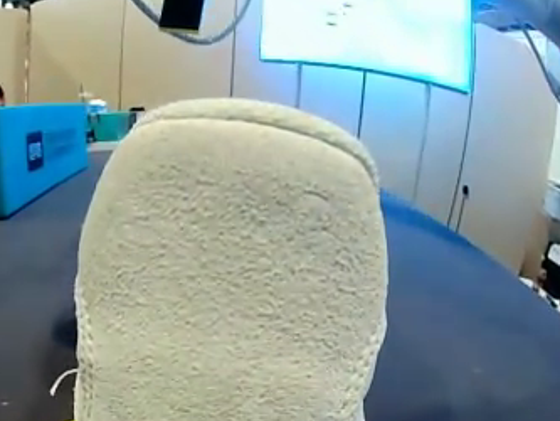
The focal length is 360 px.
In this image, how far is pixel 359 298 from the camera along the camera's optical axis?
0.07 metres

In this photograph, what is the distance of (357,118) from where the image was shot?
2.17m

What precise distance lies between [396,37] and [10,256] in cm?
176.8

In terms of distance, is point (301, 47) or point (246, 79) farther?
point (246, 79)

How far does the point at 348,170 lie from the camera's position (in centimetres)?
6.9

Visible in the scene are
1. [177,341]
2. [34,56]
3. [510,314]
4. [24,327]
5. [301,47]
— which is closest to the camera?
[177,341]

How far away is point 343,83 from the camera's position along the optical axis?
2.12 metres

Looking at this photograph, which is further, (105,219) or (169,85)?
(169,85)

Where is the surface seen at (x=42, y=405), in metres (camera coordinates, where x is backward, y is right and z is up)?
(-0.114, -0.104, -0.083)

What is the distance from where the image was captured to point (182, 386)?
5.9cm

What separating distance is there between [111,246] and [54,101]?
2814 mm

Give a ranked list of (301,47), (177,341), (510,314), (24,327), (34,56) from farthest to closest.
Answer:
(34,56), (301,47), (510,314), (24,327), (177,341)

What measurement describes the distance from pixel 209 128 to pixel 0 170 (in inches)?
15.92

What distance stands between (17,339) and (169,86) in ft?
7.60

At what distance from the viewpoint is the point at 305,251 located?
0.07 metres

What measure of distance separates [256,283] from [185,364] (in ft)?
0.07

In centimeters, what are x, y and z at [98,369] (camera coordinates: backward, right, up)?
(-5.9, -3.6, -3.1)

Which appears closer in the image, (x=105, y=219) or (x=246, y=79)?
(x=105, y=219)

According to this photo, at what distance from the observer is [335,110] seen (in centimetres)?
217.0

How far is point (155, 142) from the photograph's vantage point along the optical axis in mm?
64

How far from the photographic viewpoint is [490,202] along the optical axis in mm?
2287

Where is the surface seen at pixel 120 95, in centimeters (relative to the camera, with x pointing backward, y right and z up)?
(-222.3, -104.9, 85.5)

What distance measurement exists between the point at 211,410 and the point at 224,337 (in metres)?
0.01
